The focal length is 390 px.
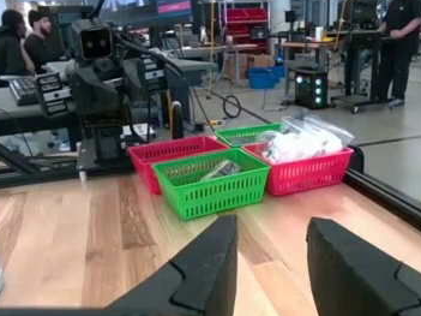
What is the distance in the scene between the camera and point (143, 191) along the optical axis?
65.1 centimetres

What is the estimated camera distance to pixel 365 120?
458.9cm

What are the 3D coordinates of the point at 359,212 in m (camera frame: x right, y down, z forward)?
(0.209, 0.076, 0.532)

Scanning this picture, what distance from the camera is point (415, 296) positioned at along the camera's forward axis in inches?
2.34

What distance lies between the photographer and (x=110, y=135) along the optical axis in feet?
2.401

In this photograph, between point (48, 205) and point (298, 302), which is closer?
point (298, 302)

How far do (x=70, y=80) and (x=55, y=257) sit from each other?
0.742 ft

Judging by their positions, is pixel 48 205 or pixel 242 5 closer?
pixel 48 205

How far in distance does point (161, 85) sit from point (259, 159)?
0.190 metres

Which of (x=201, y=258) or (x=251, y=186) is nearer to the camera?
(x=201, y=258)

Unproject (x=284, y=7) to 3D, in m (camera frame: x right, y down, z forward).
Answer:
(1.037, -2.075, 5.346)

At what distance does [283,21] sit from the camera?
5375 mm

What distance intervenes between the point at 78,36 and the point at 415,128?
4372 mm

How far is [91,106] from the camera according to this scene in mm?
538

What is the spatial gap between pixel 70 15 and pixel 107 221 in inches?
12.14

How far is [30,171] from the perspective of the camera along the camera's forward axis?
70.9cm

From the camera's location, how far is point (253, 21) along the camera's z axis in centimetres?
527.4
